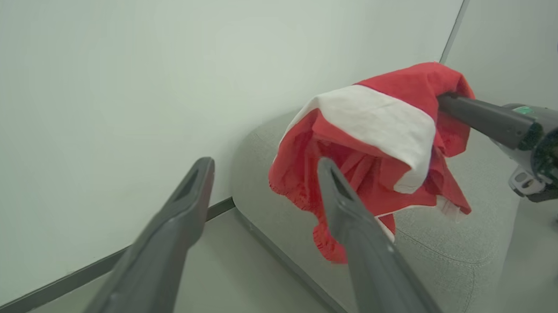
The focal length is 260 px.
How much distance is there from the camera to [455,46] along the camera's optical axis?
1392 millimetres

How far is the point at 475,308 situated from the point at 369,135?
16.12 inches

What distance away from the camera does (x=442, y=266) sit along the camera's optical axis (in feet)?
1.287

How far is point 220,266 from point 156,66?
0.506 m

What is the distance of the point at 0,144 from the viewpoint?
349 mm

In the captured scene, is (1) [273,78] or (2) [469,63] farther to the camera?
(2) [469,63]

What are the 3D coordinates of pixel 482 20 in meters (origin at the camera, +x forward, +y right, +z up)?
(1.273, 0.988, 0.666)

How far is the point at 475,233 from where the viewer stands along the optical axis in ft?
1.383

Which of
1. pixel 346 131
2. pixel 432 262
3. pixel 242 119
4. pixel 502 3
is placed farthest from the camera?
pixel 502 3

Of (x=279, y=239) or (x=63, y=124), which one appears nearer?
(x=63, y=124)

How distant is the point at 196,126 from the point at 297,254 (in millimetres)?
367

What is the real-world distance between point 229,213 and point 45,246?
46.7 centimetres

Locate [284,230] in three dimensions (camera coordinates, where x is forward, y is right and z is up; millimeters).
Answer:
(562, 12, -159)

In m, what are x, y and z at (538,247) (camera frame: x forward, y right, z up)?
(0.905, 0.903, -0.317)

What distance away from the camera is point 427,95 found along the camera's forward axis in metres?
0.207

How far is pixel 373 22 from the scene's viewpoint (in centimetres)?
89.2

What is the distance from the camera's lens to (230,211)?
32.52 inches

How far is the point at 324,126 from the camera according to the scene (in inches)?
7.01

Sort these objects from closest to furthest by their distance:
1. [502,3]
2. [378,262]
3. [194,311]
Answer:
[378,262], [194,311], [502,3]

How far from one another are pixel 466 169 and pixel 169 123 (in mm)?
621

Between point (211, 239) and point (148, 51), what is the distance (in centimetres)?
51.8

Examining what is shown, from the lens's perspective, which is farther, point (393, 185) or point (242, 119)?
point (242, 119)

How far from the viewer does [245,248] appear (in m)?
0.729
